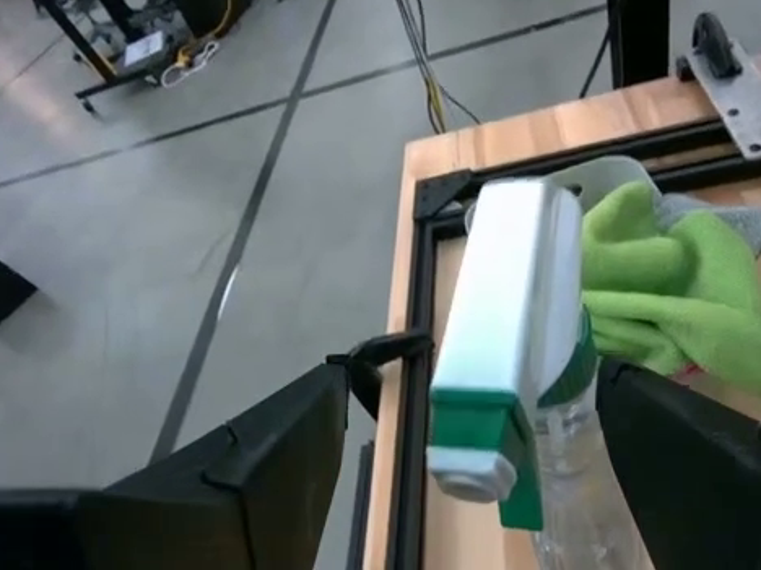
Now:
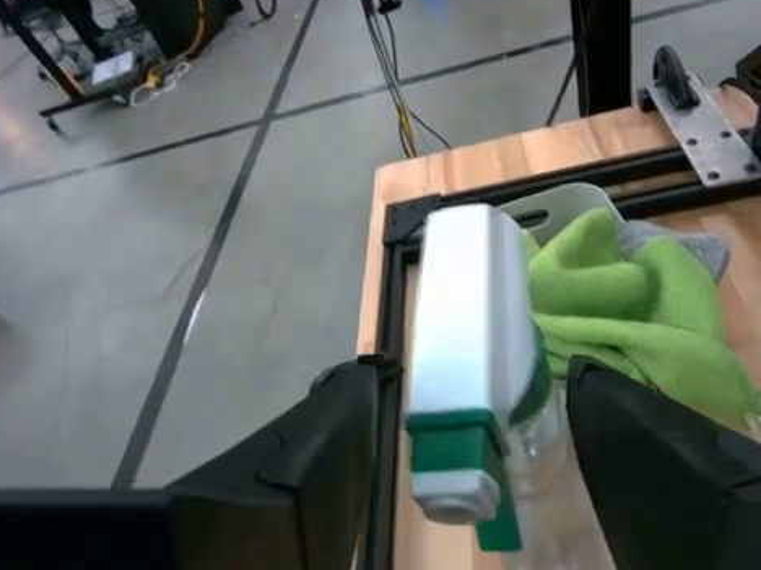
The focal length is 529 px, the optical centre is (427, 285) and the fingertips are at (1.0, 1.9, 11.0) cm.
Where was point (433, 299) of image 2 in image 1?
[473, 275]
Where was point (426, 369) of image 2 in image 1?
[457, 346]
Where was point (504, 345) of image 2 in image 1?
[545, 323]
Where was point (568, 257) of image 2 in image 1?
[602, 231]
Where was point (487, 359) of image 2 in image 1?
[520, 339]
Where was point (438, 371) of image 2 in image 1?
[468, 348]
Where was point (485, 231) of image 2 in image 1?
[537, 204]
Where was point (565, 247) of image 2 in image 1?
[599, 221]
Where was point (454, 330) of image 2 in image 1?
[491, 307]
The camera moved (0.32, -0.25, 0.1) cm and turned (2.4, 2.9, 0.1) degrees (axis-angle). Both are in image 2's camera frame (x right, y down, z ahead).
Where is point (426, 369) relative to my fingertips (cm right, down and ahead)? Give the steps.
Match in image 1: (457, 346)
Lens distortion: small
With the camera's turn undone = (457, 346) rotated by (-2.4, -2.9, -0.1) degrees = (430, 368)
Shift in x = 430 - 426 = 4 px, too small to triangulate
Estimated depth ≈ 9.9 cm
Right of the camera = (x - centre x) · depth / focal length = (426 - 427) · 9.9 / 529 = 0.0 cm
Down from the camera = (y - centre y) · depth / focal length = (369 - 285) · 9.9 / 529 = 1.6 cm
Offset = (right, down, depth) - fingertips = (0.0, 1.6, 9.9) - (1.0, 1.9, 11.0) = (-1.0, -0.3, -1.1) cm
Would the fingertips close on that exact spot? yes
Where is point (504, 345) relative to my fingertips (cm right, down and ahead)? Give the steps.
Match in image 1: (545, 323)
Lens distortion: small
With the camera's turn undone = (545, 323) rotated by (-2.4, -2.9, -0.1) degrees = (518, 345)
Shift in x = 518 - 504 = 14 px
Pixels from centre = 518 - 427 = 91 px
Depth = (focal length · move right - pixels from centre · move ahead) / shift = (529 · 0.32 - 91 · 0.1) / 14 = (169.28 - 9.1) / 14 = 160.18 / 14 = 11.4 cm
Right of the camera = (x - centre x) · depth / focal length = (504 - 427) · 11.4 / 529 = 1.7 cm
Down from the camera = (y - centre y) · depth / focal length = (345 - 285) · 11.4 / 529 = 1.3 cm
Offset = (right, down, depth) - fingertips = (1.7, 1.3, 11.4) - (1.0, 1.9, 11.0) = (0.7, -0.6, 0.4) cm
Would the fingertips close on that exact spot? maybe
